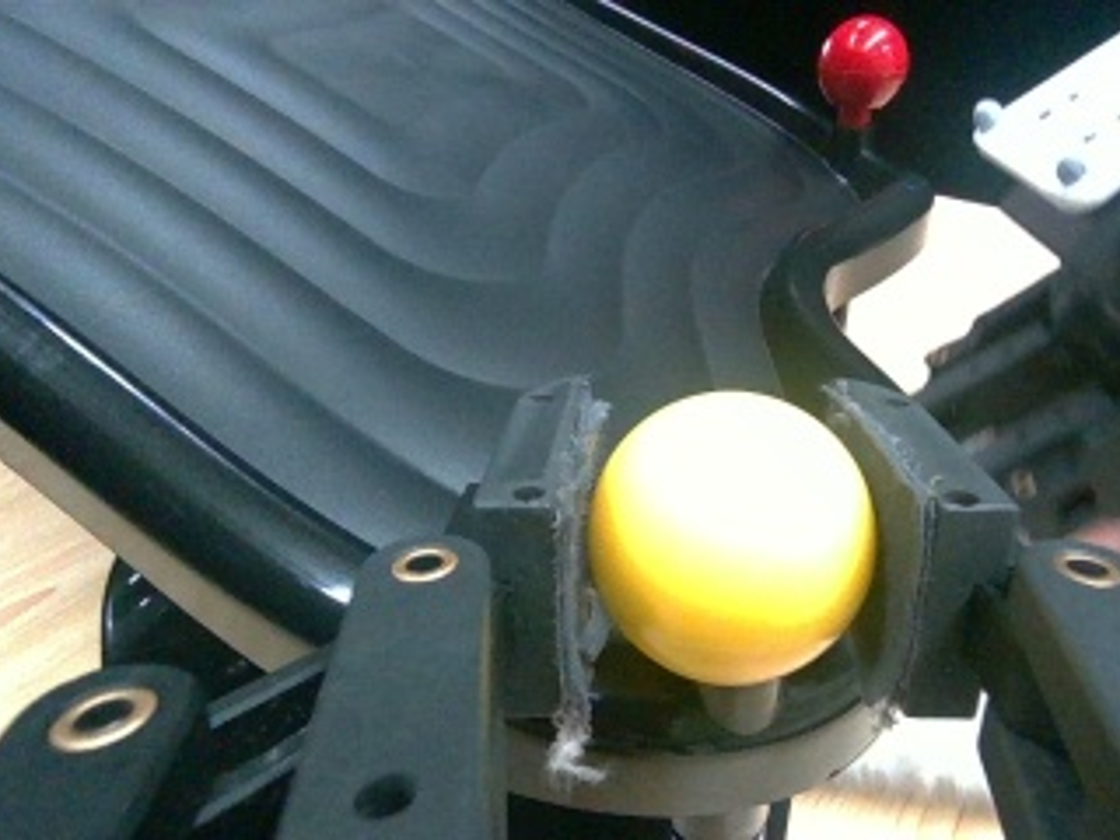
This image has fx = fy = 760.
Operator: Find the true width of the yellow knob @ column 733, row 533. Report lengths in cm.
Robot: I'd estimate 3.2 cm.
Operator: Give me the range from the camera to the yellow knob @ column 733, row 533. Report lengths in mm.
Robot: 80 mm.
